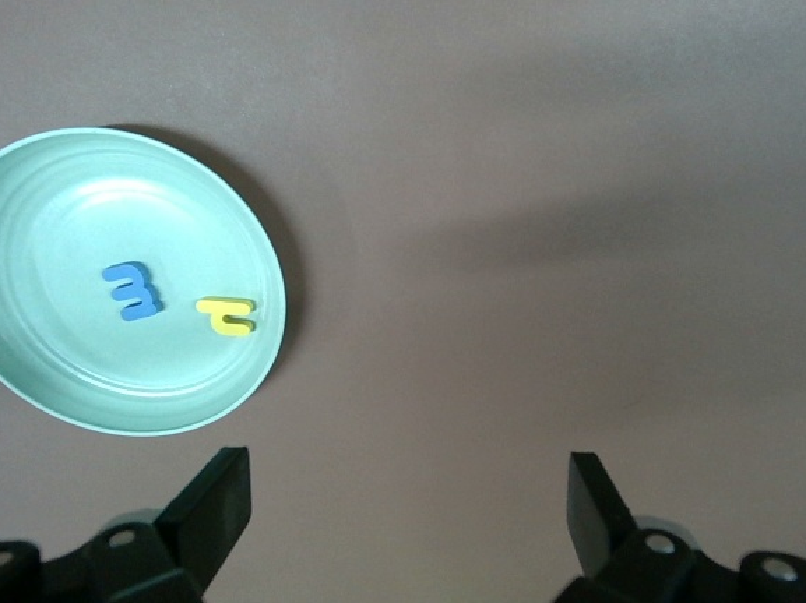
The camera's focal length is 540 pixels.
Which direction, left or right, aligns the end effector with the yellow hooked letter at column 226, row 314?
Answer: For the yellow hooked letter at column 226, row 314, it's left.
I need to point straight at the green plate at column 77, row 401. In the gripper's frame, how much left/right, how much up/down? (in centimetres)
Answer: Go 23.5 cm left and 4.0 cm down.
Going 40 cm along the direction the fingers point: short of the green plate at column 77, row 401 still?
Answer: no
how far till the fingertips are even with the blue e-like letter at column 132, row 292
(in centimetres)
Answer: 18.1 cm.
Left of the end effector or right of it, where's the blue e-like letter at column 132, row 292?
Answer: From what I can see, left.
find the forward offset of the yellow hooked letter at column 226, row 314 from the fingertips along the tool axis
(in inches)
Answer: 7.4 in from the fingertips.
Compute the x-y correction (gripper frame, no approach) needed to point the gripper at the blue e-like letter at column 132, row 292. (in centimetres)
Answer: It's 18.8 cm left and 3.5 cm up.
